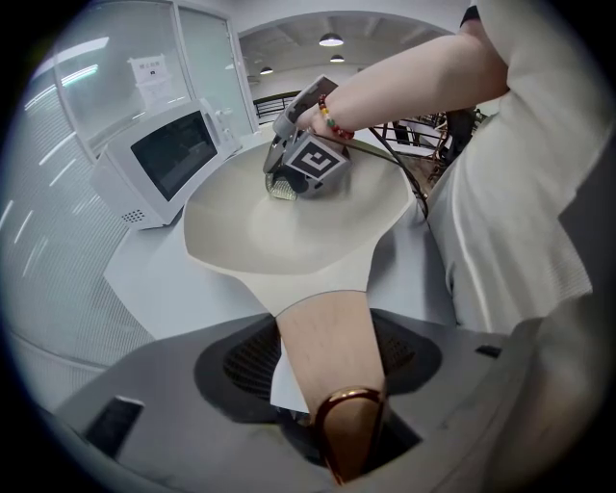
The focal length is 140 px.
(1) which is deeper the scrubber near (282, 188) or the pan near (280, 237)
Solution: the scrubber
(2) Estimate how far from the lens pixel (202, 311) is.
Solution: approximately 6.3 inches
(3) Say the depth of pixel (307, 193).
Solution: approximately 8.8 inches
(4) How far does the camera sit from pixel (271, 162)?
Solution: approximately 9.1 inches
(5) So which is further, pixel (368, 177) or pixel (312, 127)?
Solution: pixel (368, 177)
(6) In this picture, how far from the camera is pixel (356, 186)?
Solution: approximately 9.0 inches
